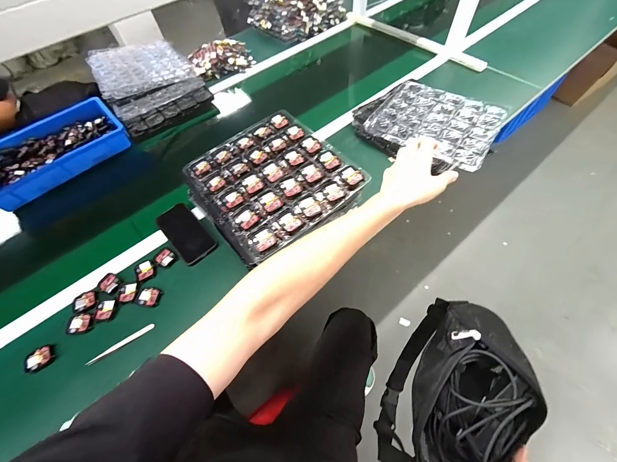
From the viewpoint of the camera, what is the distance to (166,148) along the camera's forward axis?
0.846m

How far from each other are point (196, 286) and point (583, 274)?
1424 mm

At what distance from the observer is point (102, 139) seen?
73.4cm

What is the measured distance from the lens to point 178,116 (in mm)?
826

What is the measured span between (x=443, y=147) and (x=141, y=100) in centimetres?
88.9

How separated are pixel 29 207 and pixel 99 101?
14.81 inches

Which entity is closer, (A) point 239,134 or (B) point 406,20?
(A) point 239,134

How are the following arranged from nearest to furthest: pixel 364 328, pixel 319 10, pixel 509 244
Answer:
1. pixel 364 328
2. pixel 319 10
3. pixel 509 244

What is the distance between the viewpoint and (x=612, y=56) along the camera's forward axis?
1.587m

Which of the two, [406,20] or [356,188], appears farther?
[406,20]

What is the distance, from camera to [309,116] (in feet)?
2.707

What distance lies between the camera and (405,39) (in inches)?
38.00

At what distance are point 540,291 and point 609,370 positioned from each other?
12.61 inches

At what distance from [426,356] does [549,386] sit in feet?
3.321

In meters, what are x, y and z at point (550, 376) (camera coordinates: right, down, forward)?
(0.960, 0.577, 1.028)

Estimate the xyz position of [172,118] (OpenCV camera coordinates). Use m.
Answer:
(-0.429, -0.356, 0.816)

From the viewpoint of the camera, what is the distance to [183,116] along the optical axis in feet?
2.721

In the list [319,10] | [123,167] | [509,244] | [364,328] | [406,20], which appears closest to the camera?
[364,328]

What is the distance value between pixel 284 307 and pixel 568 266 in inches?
53.10

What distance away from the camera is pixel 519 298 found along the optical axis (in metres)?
1.184

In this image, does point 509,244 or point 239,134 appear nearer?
point 239,134

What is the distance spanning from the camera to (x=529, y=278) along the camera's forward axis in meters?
1.170

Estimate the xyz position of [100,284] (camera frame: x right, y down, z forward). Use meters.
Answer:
(-0.437, 0.113, 0.545)
